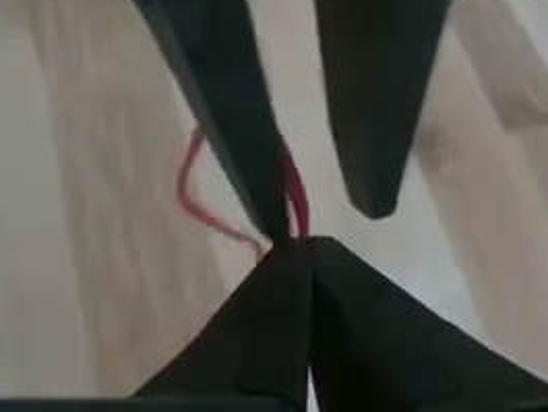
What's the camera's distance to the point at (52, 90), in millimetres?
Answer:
About 247 mm
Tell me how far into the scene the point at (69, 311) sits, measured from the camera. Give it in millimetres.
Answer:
About 218 mm
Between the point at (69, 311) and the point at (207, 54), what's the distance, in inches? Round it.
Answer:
About 6 in
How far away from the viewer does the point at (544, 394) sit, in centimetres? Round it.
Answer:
About 6 cm
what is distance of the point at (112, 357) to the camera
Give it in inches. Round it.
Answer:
About 8 in
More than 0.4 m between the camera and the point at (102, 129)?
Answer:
Nope
